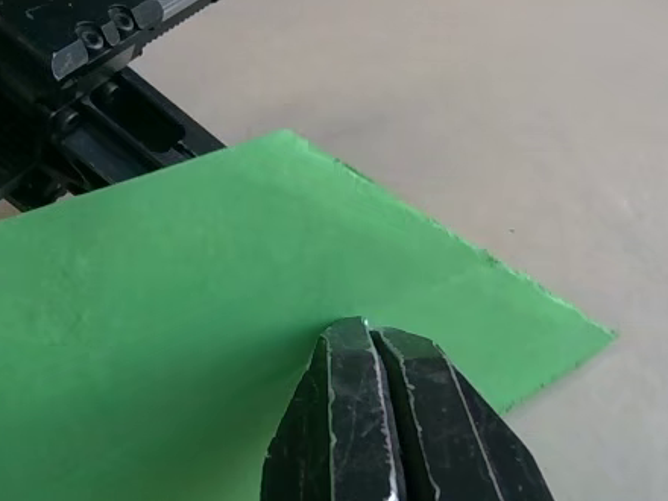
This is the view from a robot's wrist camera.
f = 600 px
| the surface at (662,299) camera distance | 15.7 cm |
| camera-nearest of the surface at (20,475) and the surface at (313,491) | The surface at (313,491) |
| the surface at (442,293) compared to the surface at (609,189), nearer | The surface at (442,293) |
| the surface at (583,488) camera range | 12.0 cm |
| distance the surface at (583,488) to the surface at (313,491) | 8.4 cm |
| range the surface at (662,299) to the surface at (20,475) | 15.3 cm |
